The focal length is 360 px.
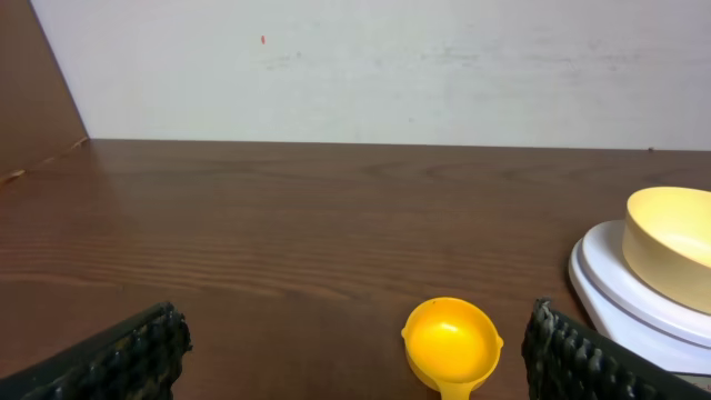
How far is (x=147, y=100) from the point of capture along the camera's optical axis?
0.60 m

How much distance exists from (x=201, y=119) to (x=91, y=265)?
0.33 m

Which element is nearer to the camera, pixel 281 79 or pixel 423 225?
pixel 423 225

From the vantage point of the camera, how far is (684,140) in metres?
0.57

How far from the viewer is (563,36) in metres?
0.51

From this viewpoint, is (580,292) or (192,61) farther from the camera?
(192,61)

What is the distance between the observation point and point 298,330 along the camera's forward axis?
0.29 metres

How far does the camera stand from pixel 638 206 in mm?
300

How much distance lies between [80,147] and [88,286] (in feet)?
1.30

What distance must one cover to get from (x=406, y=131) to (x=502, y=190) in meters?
0.19

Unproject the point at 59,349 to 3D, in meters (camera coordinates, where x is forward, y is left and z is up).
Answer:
(0.274, 0.230, -0.114)

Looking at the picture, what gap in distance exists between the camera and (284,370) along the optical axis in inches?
10.20

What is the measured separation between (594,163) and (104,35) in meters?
0.77

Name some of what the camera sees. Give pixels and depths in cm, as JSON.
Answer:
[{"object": "scoop", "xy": [451, 340], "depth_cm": 26.8}]

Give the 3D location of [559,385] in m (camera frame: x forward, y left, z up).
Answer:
(0.084, -0.047, -0.043)

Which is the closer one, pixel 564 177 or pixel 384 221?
pixel 384 221

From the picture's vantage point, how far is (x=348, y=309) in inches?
12.09

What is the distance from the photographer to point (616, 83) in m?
0.54
